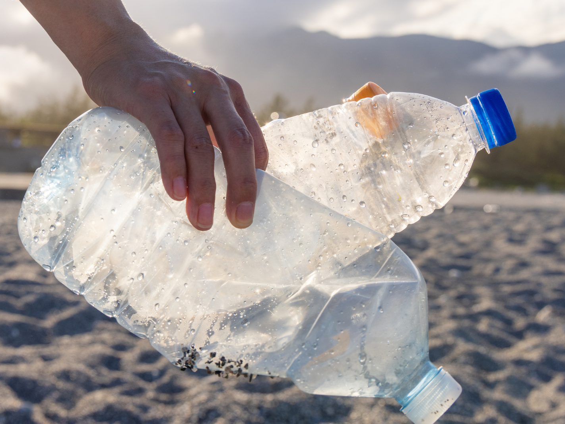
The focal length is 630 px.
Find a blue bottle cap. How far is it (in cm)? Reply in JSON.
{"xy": [494, 117], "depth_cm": 33.7}
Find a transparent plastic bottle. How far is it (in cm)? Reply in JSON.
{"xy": [387, 153], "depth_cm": 41.6}
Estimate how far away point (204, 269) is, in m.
0.349
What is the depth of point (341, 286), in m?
0.340
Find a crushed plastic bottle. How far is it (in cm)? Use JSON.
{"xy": [231, 273], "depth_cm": 34.2}
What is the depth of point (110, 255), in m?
0.358
